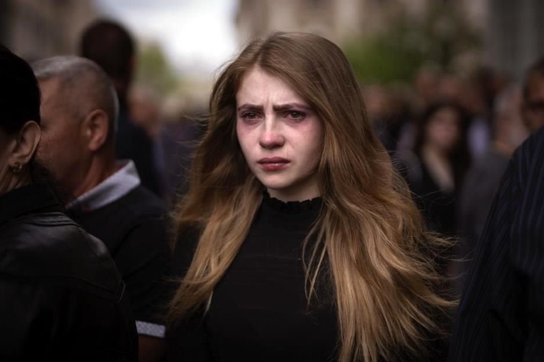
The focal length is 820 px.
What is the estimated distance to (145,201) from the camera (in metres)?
3.51

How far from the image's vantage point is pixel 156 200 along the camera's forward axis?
3627 mm

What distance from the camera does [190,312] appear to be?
2916mm

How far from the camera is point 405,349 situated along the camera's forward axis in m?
2.71

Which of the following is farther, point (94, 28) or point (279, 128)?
point (94, 28)

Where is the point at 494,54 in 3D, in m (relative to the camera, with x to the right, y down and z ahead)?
(5.80, -3.31, 21.35)

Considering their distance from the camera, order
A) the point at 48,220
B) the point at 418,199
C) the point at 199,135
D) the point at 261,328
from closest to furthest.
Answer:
1. the point at 48,220
2. the point at 261,328
3. the point at 418,199
4. the point at 199,135

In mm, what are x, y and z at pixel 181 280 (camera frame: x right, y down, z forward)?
(-331, 366, 2993)

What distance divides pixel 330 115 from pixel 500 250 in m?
0.88

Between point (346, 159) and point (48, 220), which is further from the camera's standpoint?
point (346, 159)

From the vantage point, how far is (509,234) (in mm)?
2170

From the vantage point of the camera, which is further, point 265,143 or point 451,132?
point 451,132

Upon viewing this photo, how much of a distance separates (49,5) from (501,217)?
55.9 metres

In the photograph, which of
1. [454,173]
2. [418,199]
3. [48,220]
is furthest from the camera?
[454,173]

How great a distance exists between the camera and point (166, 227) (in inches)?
132

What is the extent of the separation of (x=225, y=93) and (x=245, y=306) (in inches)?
32.4

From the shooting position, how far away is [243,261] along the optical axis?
116 inches

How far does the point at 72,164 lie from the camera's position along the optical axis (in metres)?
3.33

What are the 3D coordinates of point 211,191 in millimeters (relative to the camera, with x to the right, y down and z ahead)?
(-242, 41, 3265)

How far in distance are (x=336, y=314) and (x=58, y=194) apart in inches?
38.8

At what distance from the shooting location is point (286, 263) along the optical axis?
2.86 meters

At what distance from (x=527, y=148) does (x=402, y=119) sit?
9.70 m

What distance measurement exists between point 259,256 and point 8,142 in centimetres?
111
